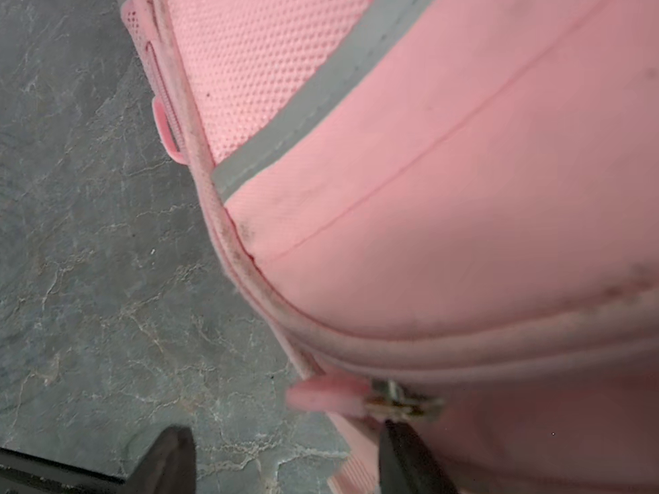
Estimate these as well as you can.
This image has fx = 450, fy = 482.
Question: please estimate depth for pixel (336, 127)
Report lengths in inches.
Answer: 3.6 in

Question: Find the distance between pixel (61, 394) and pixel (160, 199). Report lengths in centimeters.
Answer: 19.6 cm

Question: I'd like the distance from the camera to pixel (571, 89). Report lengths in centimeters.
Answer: 6.6 cm

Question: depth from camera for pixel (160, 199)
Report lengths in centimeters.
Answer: 30.2 cm

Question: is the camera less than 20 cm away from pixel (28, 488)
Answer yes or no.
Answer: No

